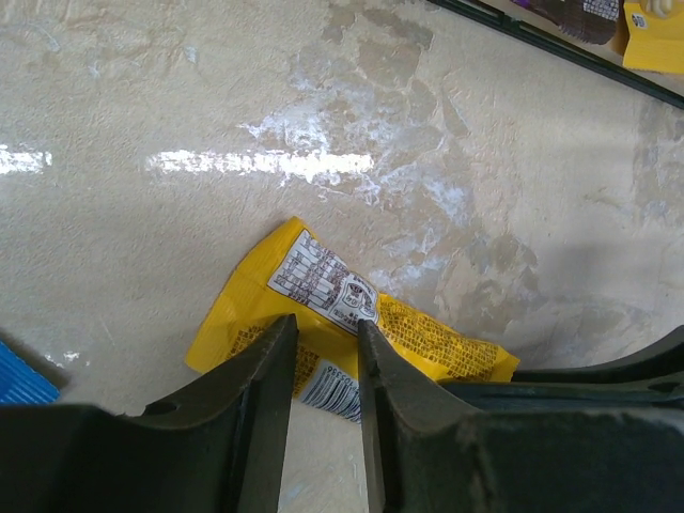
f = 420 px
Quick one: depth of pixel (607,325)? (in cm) It's roughly 25.2 centimeters from the lens.
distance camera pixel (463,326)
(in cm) Somewhere near 20.3 centimeters.
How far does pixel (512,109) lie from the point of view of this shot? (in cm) Around 20.2 centimeters.
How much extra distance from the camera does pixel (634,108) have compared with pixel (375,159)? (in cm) by 6.8 centimeters
